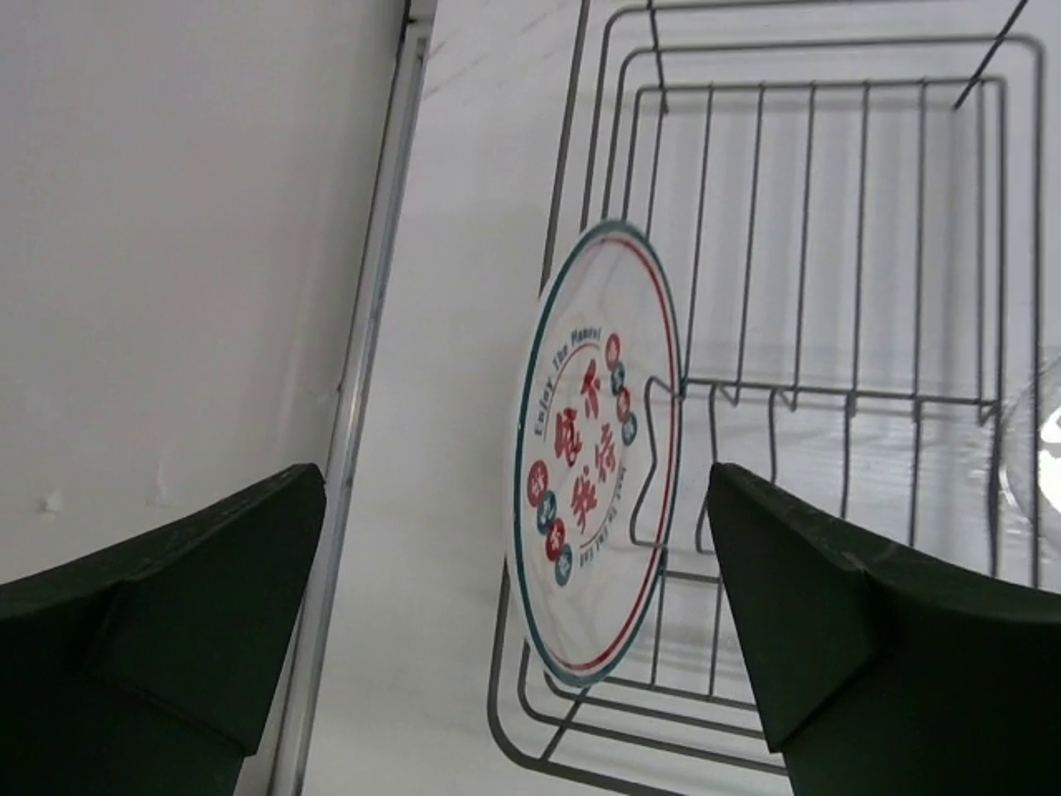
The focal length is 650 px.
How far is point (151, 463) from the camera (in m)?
0.328
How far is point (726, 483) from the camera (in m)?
0.129
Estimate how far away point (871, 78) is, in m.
0.403
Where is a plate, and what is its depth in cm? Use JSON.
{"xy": [605, 330], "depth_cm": 28.8}
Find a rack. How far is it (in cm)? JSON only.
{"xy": [838, 181], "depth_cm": 39.5}
